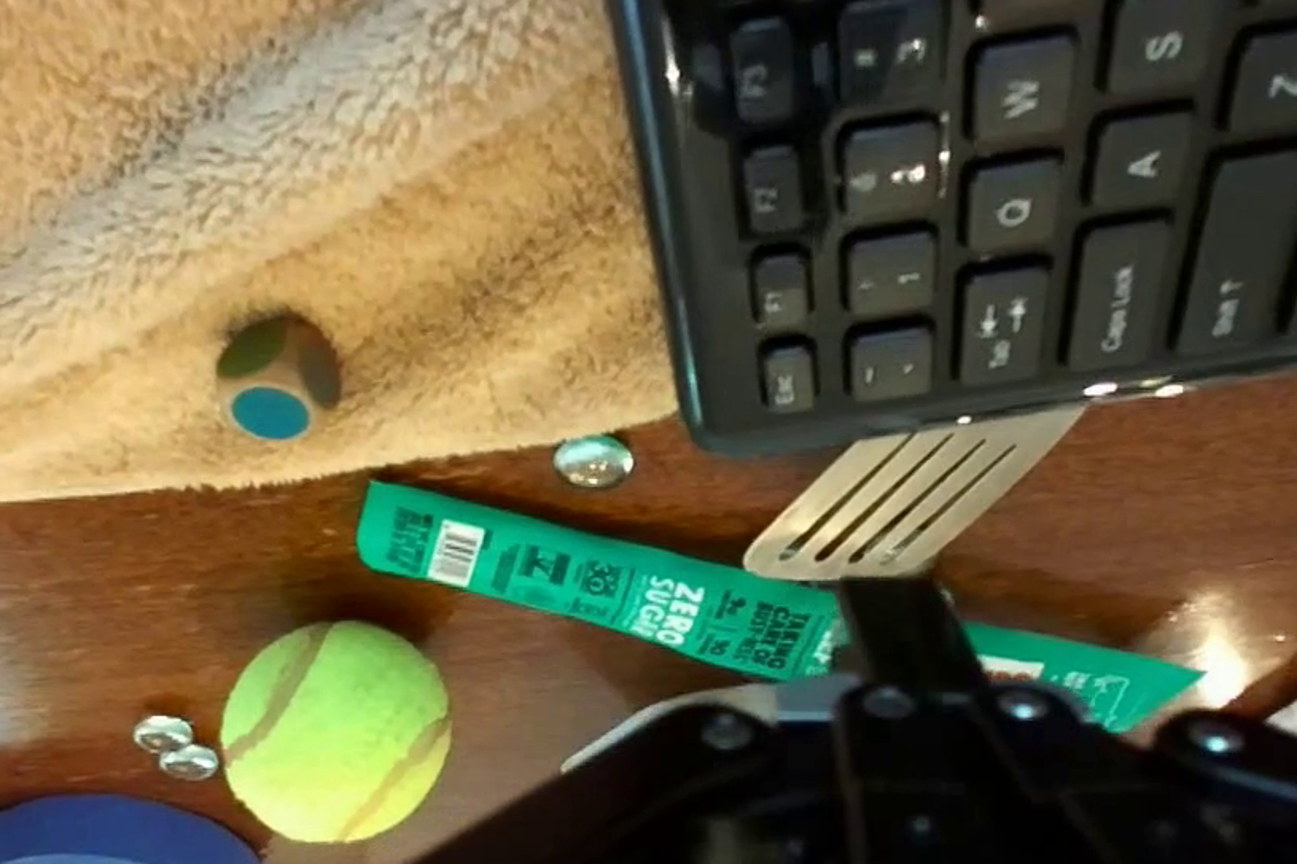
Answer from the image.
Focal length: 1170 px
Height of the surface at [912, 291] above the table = 5 cm
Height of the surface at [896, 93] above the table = 5 cm
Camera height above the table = 20 cm
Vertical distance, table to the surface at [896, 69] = 5 cm
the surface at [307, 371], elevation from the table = 2 cm
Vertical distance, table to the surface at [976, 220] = 5 cm
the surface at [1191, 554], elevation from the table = 0 cm
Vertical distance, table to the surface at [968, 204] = 5 cm
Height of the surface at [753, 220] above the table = 5 cm
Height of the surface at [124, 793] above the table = 0 cm
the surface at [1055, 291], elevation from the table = 5 cm
